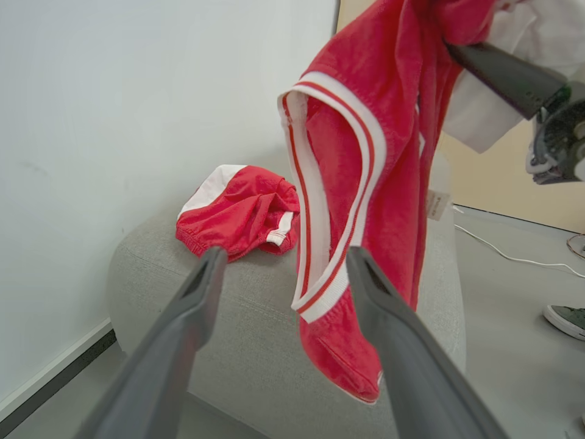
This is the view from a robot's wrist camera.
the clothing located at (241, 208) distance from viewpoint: 449 millimeters
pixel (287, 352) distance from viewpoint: 360 millimeters
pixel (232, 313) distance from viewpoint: 385 millimeters
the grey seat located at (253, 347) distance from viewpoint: 373 millimeters
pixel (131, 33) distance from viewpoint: 514 millimeters
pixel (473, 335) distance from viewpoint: 803 millimeters
